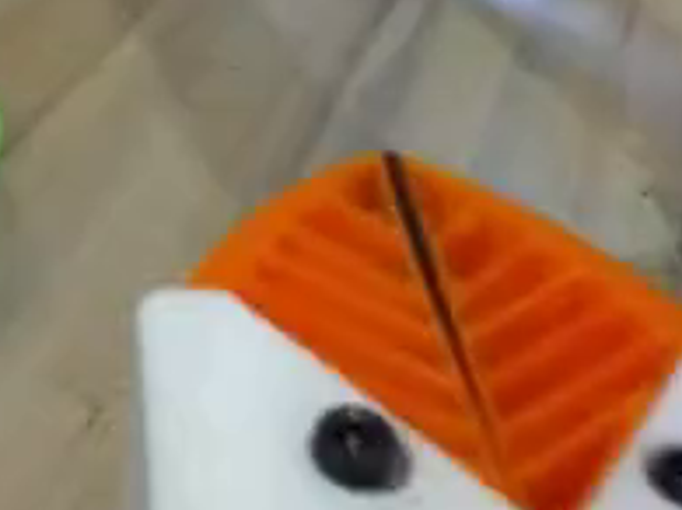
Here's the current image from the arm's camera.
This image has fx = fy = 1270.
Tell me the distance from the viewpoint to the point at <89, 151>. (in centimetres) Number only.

45.1

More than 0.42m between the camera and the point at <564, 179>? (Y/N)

Y.

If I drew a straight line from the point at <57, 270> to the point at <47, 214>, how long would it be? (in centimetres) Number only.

2.7

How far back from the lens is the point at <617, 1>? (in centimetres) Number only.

69.1

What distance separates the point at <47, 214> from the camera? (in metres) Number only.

0.417

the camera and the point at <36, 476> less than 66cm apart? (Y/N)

Y.

